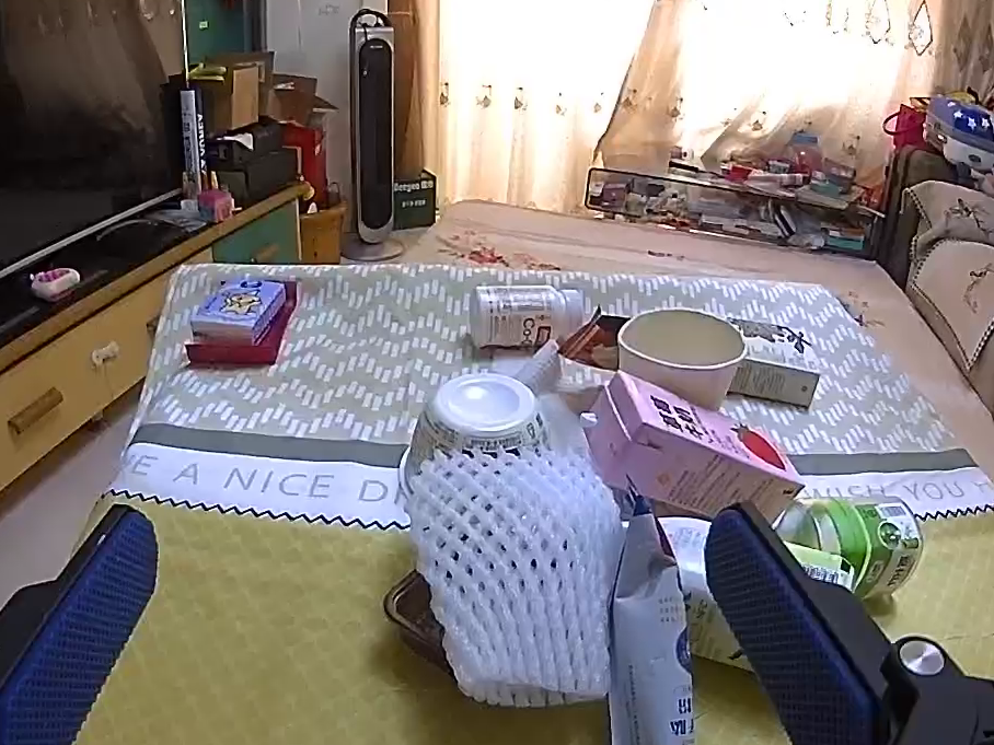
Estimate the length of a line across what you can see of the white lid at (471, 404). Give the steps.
Real span ≈ 5.7 cm
Edges: (430, 404), (536, 404)
Span in the image = 536 - 430 = 106 px
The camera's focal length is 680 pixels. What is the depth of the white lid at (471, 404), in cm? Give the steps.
Depth = focal length · real span / span in the image = 680 · 5.7 / 106 = 36.6 cm
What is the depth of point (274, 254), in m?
2.148
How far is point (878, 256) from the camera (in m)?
2.208
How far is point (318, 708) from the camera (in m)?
0.242
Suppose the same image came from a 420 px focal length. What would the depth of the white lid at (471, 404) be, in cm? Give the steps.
Depth = focal length · real span / span in the image = 420 · 5.7 / 106 = 22.6 cm
